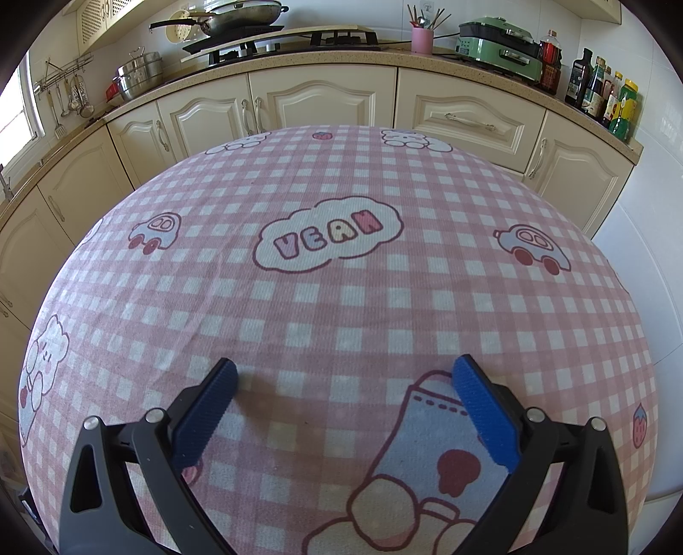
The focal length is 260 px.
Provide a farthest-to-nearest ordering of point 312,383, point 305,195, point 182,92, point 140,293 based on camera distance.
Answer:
point 182,92 → point 305,195 → point 140,293 → point 312,383

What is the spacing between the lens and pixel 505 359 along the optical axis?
110mm

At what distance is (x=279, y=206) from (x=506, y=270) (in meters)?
0.161

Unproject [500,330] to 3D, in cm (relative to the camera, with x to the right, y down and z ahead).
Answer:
(8.2, 2.3, 11.9)

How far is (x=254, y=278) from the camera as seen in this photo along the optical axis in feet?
0.465

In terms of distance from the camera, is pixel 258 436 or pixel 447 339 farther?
pixel 447 339

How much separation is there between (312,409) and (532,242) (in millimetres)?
183

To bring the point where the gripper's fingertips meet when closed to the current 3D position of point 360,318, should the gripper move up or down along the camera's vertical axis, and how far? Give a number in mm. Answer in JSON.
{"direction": "up", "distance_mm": 21}

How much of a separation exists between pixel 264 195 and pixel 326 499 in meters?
0.197

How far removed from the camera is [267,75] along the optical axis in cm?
51.4

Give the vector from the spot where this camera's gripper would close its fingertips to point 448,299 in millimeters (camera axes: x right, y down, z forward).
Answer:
(54, -29, 2)

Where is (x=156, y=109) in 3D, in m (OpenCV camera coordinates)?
(-0.666, -0.628, 0.592)

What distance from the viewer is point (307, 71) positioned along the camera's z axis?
498mm

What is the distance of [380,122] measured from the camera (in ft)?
1.944

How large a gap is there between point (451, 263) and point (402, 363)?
70 millimetres

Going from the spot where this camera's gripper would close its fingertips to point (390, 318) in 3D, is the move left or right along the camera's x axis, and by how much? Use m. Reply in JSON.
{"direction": "right", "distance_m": 0.021}

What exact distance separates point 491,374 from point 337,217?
5.17 inches

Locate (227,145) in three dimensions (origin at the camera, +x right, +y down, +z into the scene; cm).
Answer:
(-13.7, -16.4, 25.6)

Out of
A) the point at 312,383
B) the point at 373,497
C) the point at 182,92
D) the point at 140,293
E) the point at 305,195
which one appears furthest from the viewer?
the point at 182,92

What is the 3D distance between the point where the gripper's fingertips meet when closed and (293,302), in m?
0.039

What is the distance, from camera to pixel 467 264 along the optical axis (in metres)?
0.146

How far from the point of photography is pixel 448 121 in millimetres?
538

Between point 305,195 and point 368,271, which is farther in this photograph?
point 305,195

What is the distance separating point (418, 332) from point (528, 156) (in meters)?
0.736

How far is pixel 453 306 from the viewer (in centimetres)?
12.9

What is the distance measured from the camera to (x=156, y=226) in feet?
0.578

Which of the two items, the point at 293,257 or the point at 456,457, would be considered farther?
the point at 293,257
